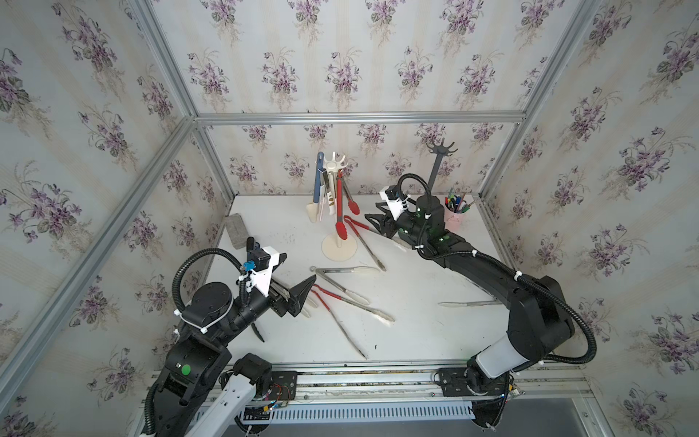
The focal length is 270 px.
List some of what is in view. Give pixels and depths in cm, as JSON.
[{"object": "blue handled cream tongs", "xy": [312, 209], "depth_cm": 86.7}, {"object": "black tipped steel tongs", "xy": [254, 327], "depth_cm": 82.6}, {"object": "red tipped steel tongs", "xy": [341, 186], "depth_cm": 76.4}, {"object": "white utensil rack stand", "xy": [344, 250], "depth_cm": 104.3}, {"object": "grey stone block", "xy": [238, 234], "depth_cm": 105.1}]
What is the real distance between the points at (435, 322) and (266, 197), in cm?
88.4
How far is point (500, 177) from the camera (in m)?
1.169
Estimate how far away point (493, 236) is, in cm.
111.9
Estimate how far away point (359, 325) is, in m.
0.861
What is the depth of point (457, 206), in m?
1.061
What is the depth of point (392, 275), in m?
0.978
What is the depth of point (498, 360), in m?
0.585
